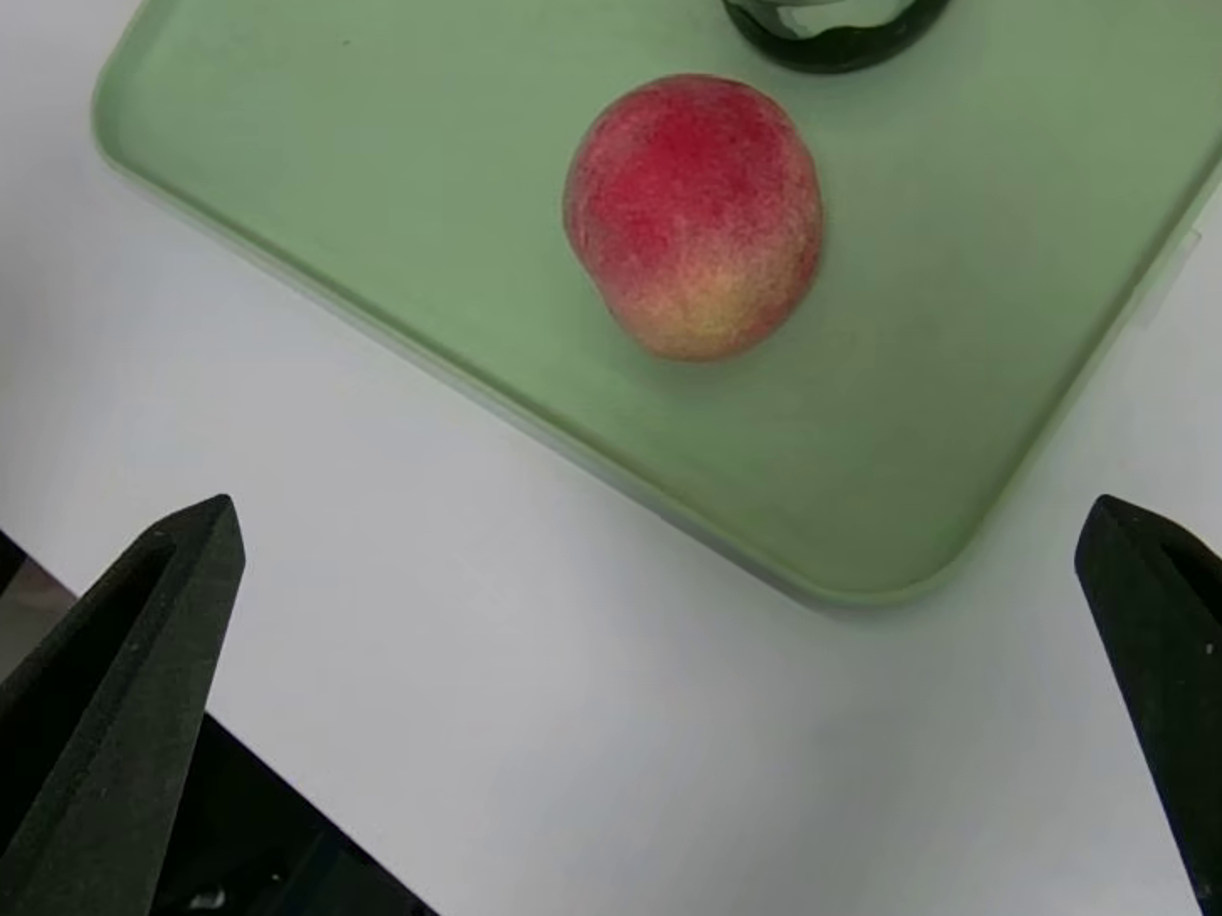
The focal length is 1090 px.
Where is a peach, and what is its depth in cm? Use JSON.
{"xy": [693, 214], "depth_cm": 27.6}
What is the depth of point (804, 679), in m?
0.311
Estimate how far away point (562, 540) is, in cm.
34.4
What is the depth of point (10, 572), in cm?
55.2
